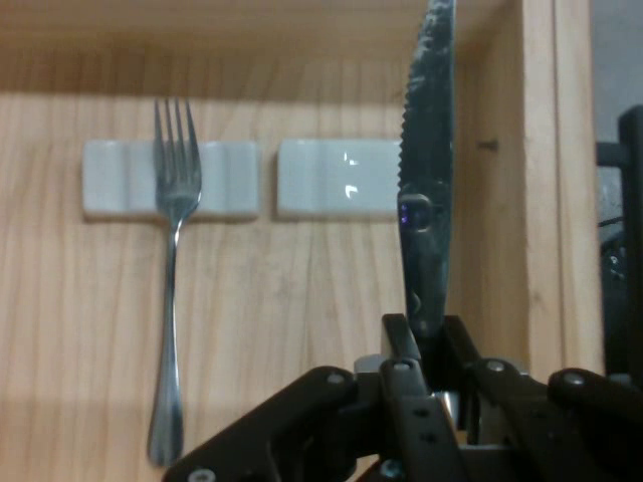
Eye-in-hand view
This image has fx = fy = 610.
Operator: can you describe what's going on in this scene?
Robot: a black gripper is holding a serrated metal knife pointing away from it, over a light wooden tray or box. inside the box there are two white rests side by side, and a metal fork is lying on the left one.
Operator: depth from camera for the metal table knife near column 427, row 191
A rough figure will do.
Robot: 18 cm
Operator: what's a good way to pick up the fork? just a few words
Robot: grip it by the handle
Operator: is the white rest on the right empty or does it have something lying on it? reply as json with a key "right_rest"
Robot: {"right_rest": "empty"}
